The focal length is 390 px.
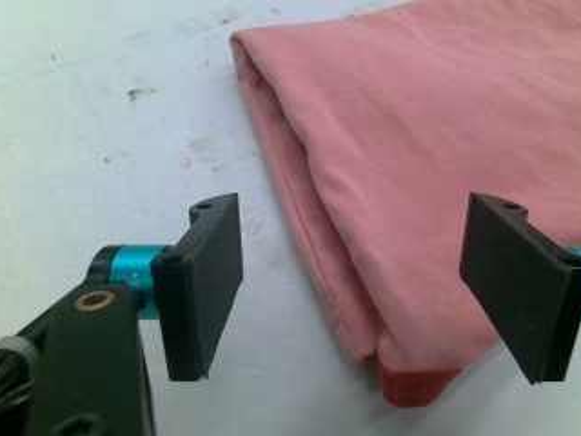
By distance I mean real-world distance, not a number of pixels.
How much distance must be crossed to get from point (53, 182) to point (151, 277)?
0.401 feet

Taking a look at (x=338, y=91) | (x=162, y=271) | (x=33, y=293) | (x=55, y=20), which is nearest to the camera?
(x=162, y=271)

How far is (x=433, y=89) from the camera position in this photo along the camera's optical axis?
0.550ft

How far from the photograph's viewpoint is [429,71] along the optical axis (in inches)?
6.89

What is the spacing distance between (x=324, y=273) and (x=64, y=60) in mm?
183

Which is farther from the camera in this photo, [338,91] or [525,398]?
[338,91]

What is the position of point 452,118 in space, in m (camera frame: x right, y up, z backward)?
(0.068, 0.042, -0.160)

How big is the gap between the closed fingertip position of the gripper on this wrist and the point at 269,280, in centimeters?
4.2

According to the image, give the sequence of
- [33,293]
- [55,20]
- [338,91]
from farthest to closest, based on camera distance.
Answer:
[55,20] → [338,91] → [33,293]

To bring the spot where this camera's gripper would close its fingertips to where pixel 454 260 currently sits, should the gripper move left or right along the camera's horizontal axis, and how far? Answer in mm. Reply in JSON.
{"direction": "right", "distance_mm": 33}

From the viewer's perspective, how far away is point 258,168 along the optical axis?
0.559ft

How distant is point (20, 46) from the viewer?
22.1 cm

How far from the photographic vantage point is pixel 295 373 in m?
0.123

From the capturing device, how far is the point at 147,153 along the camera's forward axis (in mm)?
176

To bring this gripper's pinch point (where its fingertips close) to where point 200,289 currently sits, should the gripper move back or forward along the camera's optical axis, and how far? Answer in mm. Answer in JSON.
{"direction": "back", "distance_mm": 37}

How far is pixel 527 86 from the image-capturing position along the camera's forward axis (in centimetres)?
17.2

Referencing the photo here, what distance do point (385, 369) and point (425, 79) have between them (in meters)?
0.129

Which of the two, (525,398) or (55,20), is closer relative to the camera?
(525,398)

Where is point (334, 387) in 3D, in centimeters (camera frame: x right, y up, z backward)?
(1.4, -5.2, -12.1)

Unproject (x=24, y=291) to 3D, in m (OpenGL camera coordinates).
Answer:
(-0.091, -0.025, -0.140)

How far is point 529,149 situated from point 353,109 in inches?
2.92

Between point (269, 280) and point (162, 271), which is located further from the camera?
point (269, 280)

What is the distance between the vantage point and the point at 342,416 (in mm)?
116

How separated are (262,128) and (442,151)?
79 millimetres

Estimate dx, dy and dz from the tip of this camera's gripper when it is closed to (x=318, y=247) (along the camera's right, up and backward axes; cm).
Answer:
(-0.8, -0.5, -3.2)

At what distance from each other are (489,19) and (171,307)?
0.226 m

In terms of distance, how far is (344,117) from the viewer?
16.0 cm
